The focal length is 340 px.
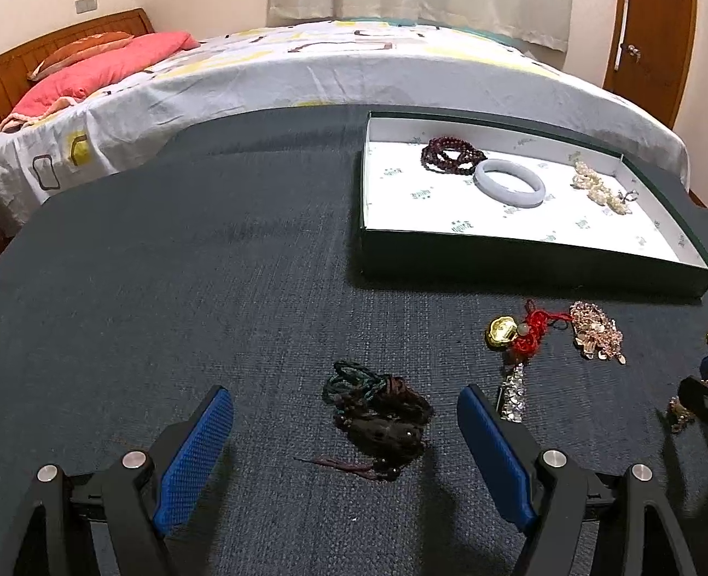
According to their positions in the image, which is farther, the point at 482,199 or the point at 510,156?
the point at 510,156

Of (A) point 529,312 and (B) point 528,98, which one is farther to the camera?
(B) point 528,98

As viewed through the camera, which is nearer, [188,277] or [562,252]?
[562,252]

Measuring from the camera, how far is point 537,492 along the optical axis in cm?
6.2

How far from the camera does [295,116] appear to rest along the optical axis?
0.435 metres

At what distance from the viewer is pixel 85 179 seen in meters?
0.564

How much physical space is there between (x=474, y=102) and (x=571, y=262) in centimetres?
42.1

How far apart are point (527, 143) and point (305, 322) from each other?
0.318 meters

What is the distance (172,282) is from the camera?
201 mm

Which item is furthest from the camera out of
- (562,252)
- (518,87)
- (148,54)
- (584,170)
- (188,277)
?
(148,54)

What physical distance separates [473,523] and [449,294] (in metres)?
0.125

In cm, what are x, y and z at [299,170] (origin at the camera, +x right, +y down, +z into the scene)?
(-5.0, -10.8, 29.5)

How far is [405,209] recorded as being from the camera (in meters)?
0.247

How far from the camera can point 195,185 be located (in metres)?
0.286

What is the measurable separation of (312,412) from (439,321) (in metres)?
0.083

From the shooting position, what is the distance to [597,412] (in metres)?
0.136

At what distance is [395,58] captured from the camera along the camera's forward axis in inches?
17.94

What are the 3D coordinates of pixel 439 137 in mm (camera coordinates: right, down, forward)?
(89, -157, 320)

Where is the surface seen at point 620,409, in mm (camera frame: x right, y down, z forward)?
(148, 65, 134)

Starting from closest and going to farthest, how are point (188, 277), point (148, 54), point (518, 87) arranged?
point (188, 277)
point (518, 87)
point (148, 54)

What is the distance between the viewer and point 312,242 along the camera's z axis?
22.3 centimetres

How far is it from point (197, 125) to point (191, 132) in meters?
0.037

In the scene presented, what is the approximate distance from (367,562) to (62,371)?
0.680 feet
